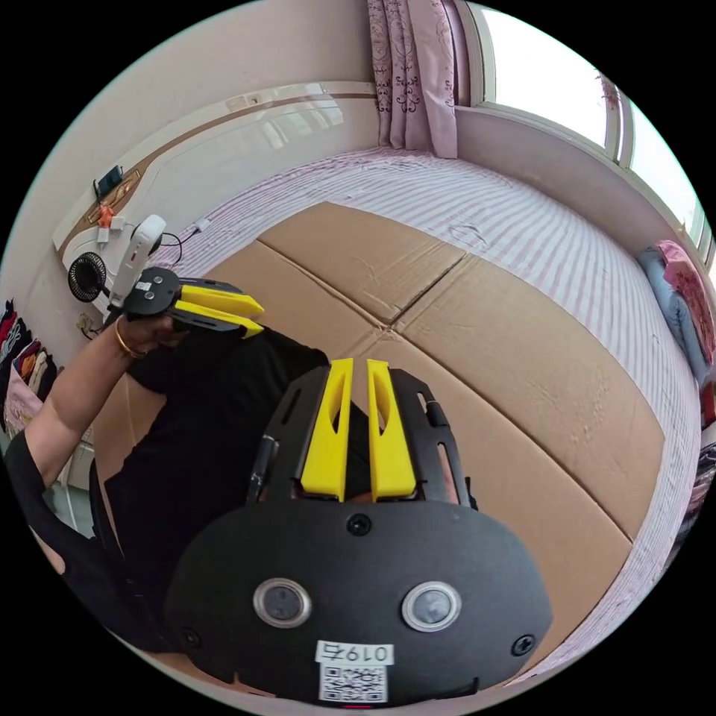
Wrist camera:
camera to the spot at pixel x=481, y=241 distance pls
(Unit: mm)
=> Roughly 494 mm
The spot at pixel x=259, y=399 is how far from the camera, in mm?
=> Roughly 319 mm
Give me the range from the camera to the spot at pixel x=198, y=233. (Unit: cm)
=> Roughly 75.7 cm
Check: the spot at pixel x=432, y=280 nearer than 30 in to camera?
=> Yes
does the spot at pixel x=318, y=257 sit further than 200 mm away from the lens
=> Yes
